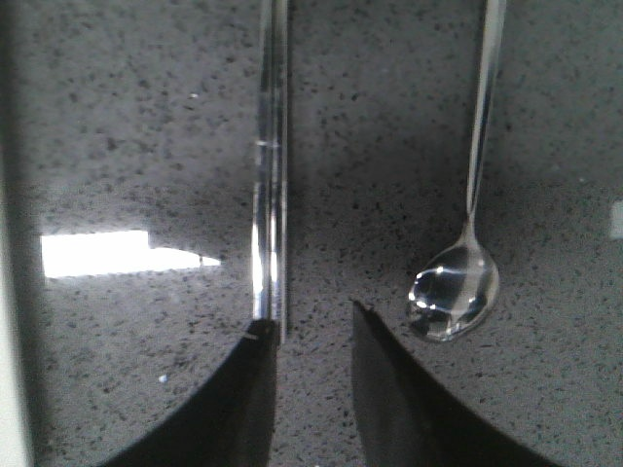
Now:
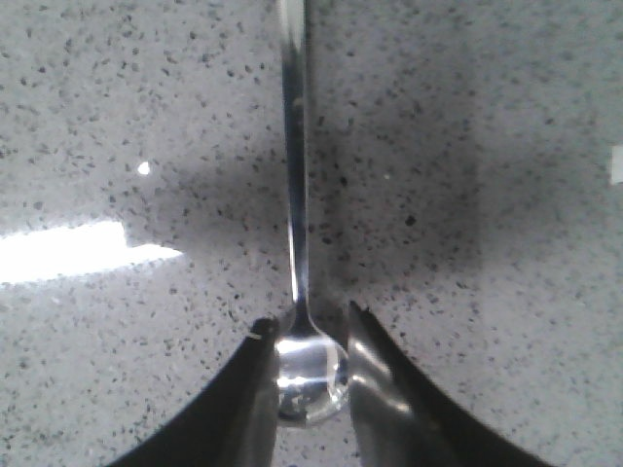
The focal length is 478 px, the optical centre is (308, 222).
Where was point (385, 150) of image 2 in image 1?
[545, 104]
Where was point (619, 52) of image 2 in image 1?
out of view
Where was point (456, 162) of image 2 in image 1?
[599, 121]
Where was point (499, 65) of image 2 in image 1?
out of view
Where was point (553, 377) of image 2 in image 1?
out of view
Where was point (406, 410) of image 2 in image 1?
on the gripper
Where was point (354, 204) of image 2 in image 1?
[514, 147]
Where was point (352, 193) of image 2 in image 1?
[514, 137]
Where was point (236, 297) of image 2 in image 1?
[406, 217]
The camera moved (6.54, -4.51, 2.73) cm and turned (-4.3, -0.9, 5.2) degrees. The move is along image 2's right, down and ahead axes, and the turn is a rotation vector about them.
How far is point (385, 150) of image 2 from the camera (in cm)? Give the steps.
Same point in image 1: (545, 104)
Lens distortion: small
With the camera's turn undone = (545, 104) rotated by (4.3, 0.9, -5.2) degrees = (546, 42)
Disparity in x = 546 - 385 = 161 px
Pixels from centre = 546 - 308 = 238 px
Depth = (focal length · move right - pixels from centre · move ahead) / disparity = (478 · 6.54 - 238 · 2.73) / 161 = (3126.12 - 649.74) / 161 = 2476.38 / 161 = 15.4 cm
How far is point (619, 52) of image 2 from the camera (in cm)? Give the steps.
Same point in image 1: out of view, so can't triangulate
Estimated depth ≈ 15.7 cm
